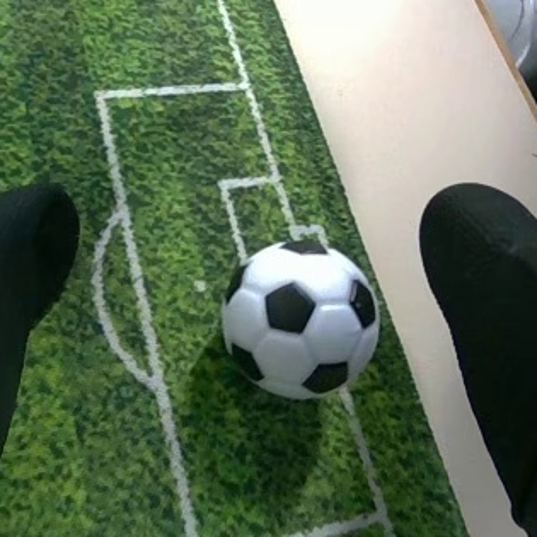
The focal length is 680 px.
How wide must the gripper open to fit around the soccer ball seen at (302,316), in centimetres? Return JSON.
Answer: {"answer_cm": 2.1}
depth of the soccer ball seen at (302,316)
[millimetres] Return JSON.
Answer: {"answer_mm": 86}
